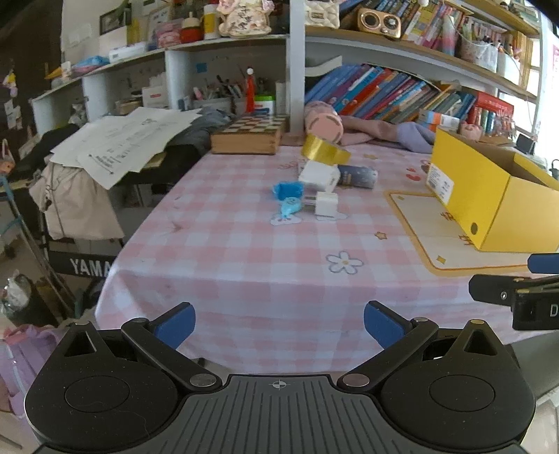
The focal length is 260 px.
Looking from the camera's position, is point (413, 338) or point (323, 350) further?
point (323, 350)

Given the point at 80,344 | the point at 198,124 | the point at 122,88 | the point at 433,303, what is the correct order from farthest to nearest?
1. the point at 122,88
2. the point at 198,124
3. the point at 433,303
4. the point at 80,344

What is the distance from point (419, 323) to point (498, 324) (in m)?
0.34

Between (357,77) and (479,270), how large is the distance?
27.41 inches

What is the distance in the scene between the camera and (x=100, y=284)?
3.269 feet

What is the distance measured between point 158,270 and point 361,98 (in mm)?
774

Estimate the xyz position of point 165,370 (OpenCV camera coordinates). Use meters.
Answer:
(-0.033, 0.037, 0.062)

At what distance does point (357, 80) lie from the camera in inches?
26.96

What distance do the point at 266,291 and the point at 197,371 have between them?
0.20 meters

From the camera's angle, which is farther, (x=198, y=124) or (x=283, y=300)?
(x=198, y=124)

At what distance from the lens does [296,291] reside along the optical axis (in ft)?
0.84

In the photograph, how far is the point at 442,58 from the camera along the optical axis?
1.823 ft

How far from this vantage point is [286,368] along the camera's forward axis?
34.0cm

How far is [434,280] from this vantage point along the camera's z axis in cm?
25.1

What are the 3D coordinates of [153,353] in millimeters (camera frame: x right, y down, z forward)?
(-40, 35, 69)

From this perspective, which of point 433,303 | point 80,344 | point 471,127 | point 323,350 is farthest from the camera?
point 471,127

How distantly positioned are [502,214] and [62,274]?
141.8cm

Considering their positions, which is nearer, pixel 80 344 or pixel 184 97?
pixel 80 344

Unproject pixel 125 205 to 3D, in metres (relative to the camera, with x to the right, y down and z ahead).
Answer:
(-0.694, -0.159, 1.009)

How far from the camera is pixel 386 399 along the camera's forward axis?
5.0 cm

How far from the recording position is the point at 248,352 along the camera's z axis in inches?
12.62

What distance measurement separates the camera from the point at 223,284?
257 millimetres

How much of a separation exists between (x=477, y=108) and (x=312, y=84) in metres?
0.63
